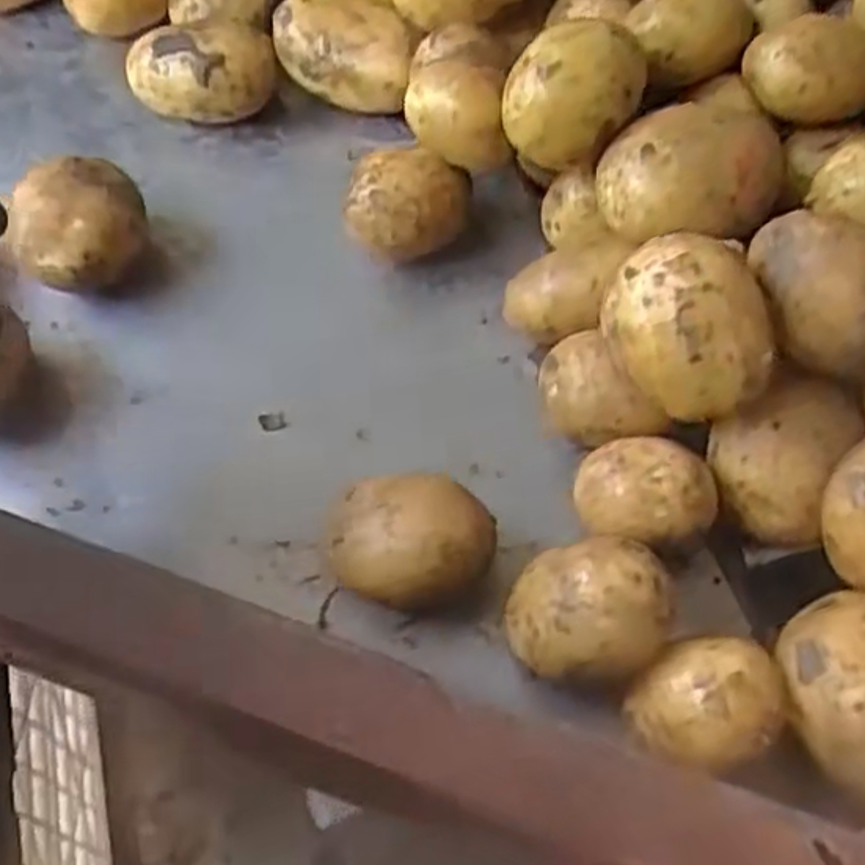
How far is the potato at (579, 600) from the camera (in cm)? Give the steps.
Edges: (504, 612), (674, 612)
Real span ~ 5.9 cm
Span in pixels = 674 - 504 = 170 px
Focal length ~ 1030 px
Depth = focal length * real span / span in pixels = 1030 * 5.9 / 170 = 35.7 cm
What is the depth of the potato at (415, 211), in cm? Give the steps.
Edges: (344, 204), (470, 204)
Real span ~ 5.8 cm
Span in pixels = 470 - 344 = 126 px
Depth = focal length * real span / span in pixels = 1030 * 5.8 / 126 = 47.4 cm
